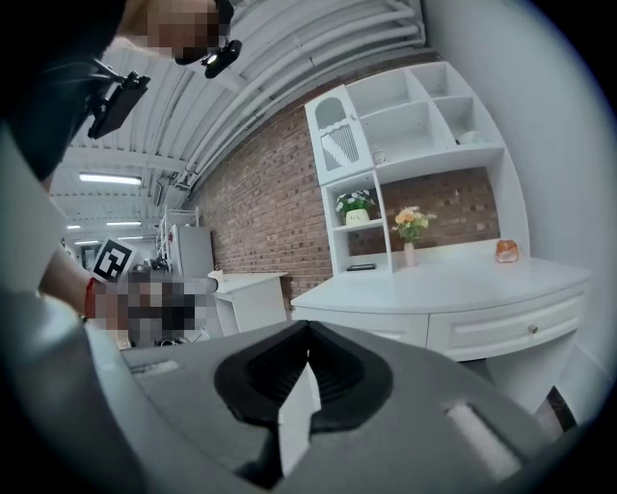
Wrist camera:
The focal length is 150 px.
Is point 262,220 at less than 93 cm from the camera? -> Nope
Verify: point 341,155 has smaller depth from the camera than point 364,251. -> Yep
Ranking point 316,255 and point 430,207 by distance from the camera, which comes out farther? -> point 316,255
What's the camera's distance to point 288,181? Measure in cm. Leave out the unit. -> 126.0
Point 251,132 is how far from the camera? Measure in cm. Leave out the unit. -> 153.2
